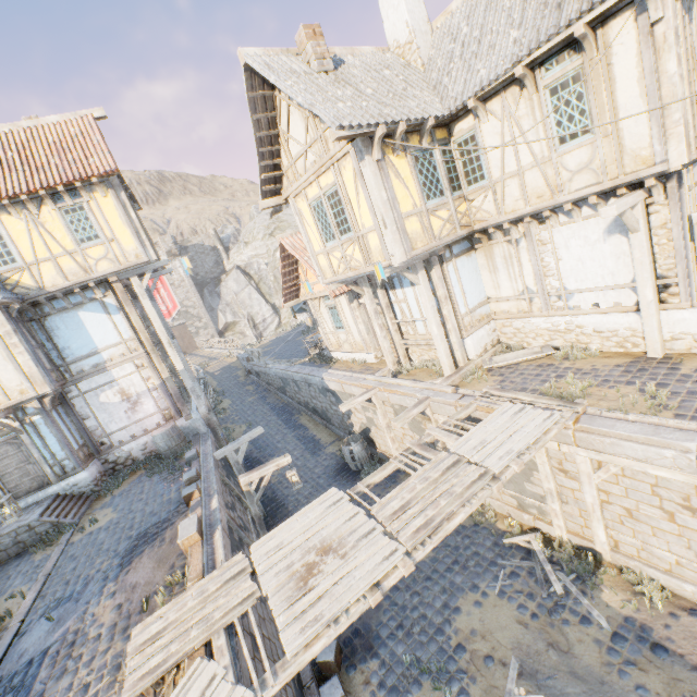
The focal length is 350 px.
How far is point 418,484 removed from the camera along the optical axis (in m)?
6.56

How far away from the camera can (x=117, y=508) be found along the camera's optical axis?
427 inches

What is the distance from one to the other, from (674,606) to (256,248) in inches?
2014

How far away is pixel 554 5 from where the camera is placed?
688 centimetres

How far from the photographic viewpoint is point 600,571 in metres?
7.28

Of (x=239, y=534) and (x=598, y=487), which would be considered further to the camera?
(x=239, y=534)

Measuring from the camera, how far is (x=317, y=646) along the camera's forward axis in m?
4.59

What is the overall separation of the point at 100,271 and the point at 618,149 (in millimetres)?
15046

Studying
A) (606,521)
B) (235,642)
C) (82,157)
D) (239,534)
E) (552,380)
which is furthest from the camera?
(82,157)

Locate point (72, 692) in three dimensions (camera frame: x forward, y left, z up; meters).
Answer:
(5.40, 4.28, -5.32)

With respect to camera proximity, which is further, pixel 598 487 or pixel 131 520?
pixel 131 520

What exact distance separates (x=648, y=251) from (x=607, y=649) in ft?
25.4

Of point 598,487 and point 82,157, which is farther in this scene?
point 82,157

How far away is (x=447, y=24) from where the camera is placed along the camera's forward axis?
10.1m

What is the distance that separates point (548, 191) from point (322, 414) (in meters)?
13.1

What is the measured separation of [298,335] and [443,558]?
2159cm

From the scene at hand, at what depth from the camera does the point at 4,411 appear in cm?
1094

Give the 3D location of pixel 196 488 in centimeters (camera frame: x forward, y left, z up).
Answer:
(930, 406, -374)

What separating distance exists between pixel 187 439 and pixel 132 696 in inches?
401

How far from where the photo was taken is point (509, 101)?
8.06 meters

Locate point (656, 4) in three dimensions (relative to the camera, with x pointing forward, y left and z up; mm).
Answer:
(5730, -5059, 5650)

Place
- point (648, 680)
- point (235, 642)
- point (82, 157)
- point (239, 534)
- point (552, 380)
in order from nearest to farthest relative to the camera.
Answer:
point (235, 642) → point (648, 680) → point (552, 380) → point (239, 534) → point (82, 157)

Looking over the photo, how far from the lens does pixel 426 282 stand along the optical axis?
9953mm
